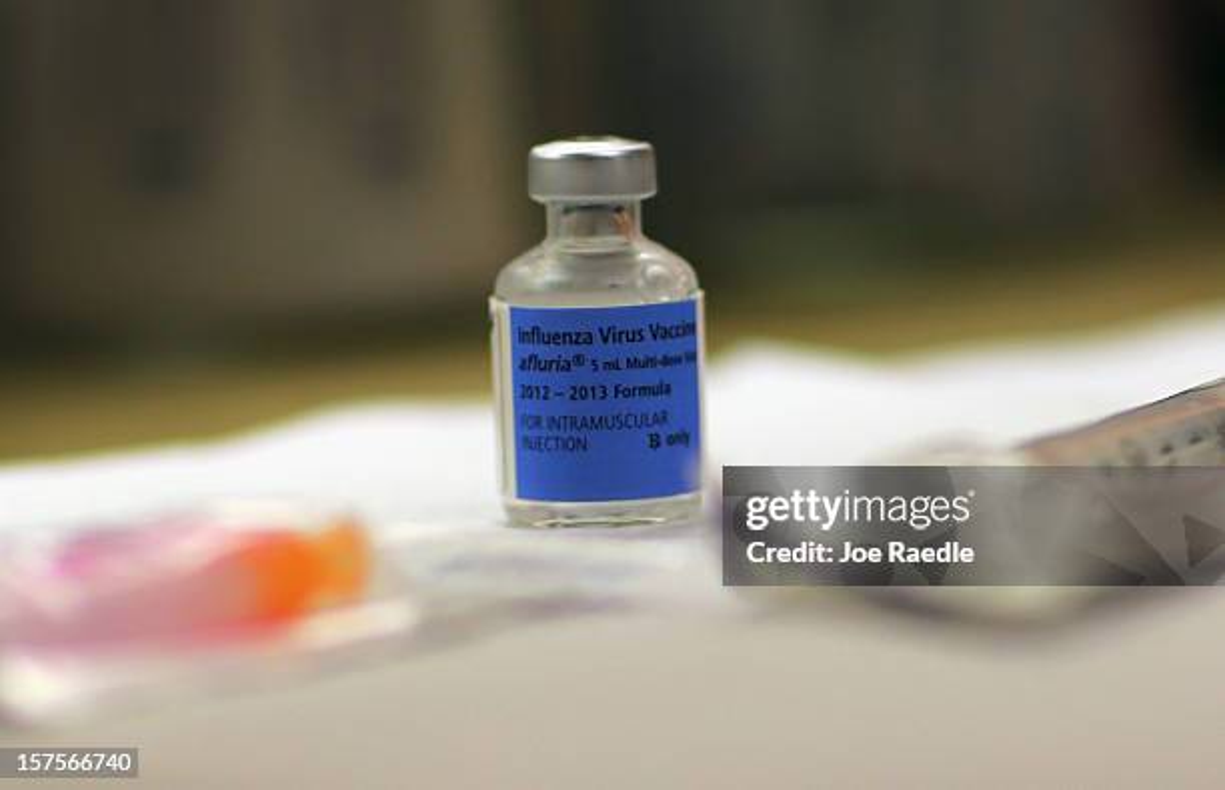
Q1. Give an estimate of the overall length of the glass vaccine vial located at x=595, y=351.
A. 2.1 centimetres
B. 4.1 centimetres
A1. B.

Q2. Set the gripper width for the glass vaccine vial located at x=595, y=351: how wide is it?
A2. 2.2 centimetres

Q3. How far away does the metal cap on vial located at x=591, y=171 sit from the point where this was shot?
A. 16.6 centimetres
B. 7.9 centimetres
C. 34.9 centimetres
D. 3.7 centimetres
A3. C.

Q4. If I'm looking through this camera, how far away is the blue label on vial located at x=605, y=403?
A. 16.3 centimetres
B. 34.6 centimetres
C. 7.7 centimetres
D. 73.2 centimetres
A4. B.

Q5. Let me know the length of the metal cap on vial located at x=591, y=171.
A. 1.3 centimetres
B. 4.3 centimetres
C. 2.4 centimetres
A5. A.

